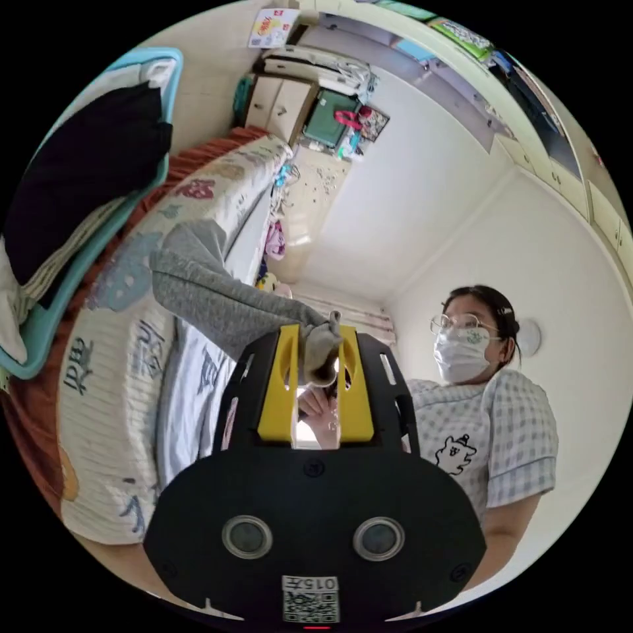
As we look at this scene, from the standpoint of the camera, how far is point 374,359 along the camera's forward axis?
9.1 cm

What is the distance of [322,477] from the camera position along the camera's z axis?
43 millimetres

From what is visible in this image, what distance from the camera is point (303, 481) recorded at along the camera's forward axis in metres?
0.04

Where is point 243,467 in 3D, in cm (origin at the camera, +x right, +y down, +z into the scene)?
(-2.4, 4.5, 4.4)

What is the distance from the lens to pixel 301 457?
48mm

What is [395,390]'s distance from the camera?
75 millimetres

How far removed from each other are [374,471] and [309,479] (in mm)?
20

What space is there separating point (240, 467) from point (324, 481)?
0.086 ft

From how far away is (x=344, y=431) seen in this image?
6.2cm

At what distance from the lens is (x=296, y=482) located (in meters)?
0.04

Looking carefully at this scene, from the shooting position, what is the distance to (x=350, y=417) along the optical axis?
6.7 cm

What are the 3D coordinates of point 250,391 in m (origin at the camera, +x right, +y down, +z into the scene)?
(-0.030, 0.030, 0.074)

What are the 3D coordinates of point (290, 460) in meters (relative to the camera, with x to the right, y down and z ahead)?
(-0.009, 0.042, 0.047)

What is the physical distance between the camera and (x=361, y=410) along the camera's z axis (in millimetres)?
69
